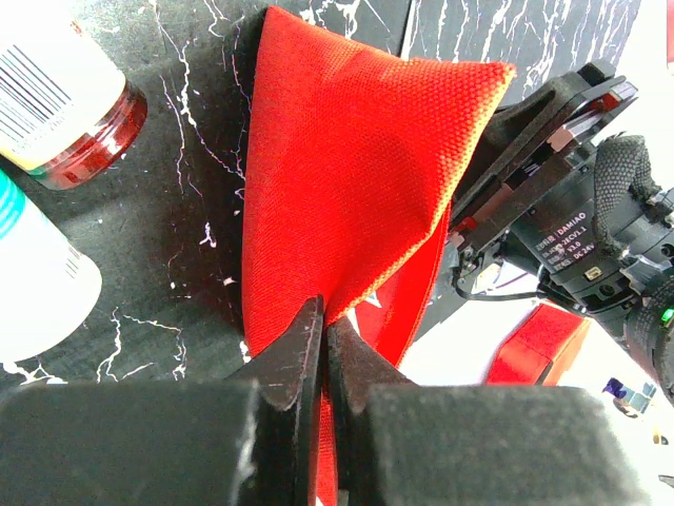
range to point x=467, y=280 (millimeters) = 494
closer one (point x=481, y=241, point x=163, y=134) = point x=163, y=134
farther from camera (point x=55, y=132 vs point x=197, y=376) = point x=197, y=376
